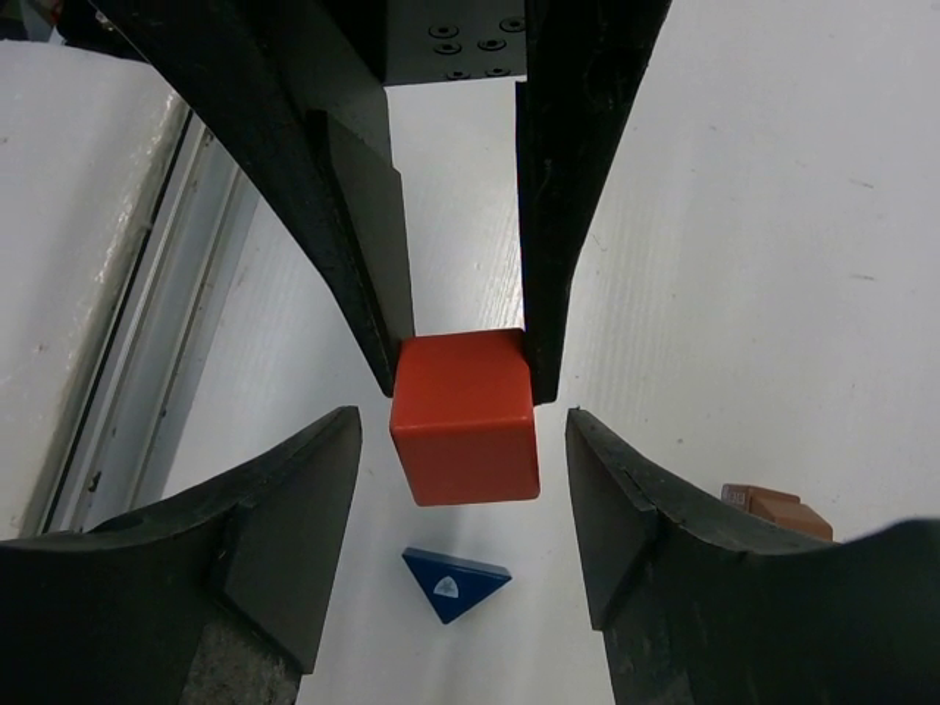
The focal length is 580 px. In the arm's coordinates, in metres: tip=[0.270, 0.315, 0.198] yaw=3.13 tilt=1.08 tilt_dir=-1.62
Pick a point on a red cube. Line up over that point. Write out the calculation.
Red cube: at (461, 407)
Where the gripper would land: (460, 422)
Offset right in the picture ≈ 0.000 m
Offset up in the picture ≈ 0.001 m
Picture right, in the arm's axes = (cos(yaw), sin(yaw)) = (cos(3.13), sin(3.13)) = (-1.000, 0.012)
Picture up, in the arm's axes = (-sin(yaw), cos(yaw)) = (-0.012, -1.000)
Move = offset right · picture right + offset up · picture up = 0.000 · (-1.000, 0.012) + 0.001 · (-0.012, -1.000) = (0.000, -0.001) m
Goal = tip + move = (0.270, 0.315) + (0.000, -0.001) = (0.270, 0.314) m
Distance to move = √(0.000² + (-0.001)²) = 0.001 m
Lined up before moving (within 0.02 m)? 0.001 < 0.02, so yes
